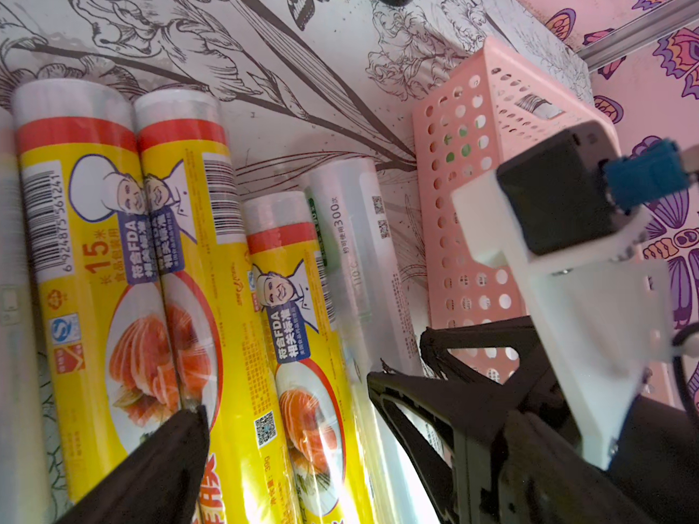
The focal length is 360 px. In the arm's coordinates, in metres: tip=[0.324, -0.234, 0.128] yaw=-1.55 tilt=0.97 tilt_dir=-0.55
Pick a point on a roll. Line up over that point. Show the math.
Roll: at (248, 496)
Where the gripper would land: (246, 400)
Gap right in the image ~ 0.003 m
Gap up in the image ~ -0.034 m
Image right, in the arm's axes = (cos(yaw), sin(yaw)) = (cos(-1.55), sin(-1.55)) = (0.021, -1.000)
Image up, in the arm's axes = (-sin(yaw), cos(yaw)) = (1.000, 0.021)
Move = gap right * image right + gap up * image up = 0.003 * (0.021, -1.000) + (-0.034) * (1.000, 0.021) = (-0.034, -0.004) m
New position = tip + move = (0.324, -0.234) + (-0.034, -0.004) = (0.290, -0.238) m
Length of the move = sqrt((-0.034)**2 + (-0.004)**2) = 0.034 m
Lined up already (within 0.02 m)? 0.034 >= 0.02, so no
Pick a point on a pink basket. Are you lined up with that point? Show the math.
Pink basket: at (506, 95)
Where the gripper would land: (246, 400)
Gap right in the image ~ 0.194 m
Gap up in the image ~ 0.210 m
Image right, in the arm's axes = (cos(yaw), sin(yaw)) = (cos(-1.55), sin(-1.55)) = (0.021, -1.000)
Image up, in the arm's axes = (-sin(yaw), cos(yaw)) = (1.000, 0.021)
Move = gap right * image right + gap up * image up = 0.194 * (0.021, -1.000) + 0.210 * (1.000, 0.021) = (0.214, -0.190) m
New position = tip + move = (0.324, -0.234) + (0.214, -0.190) = (0.538, -0.424) m
Length of the move = sqrt(0.214**2 + (-0.190)**2) = 0.286 m
Lined up (within 0.02 m)? 0.286 >= 0.02, so no
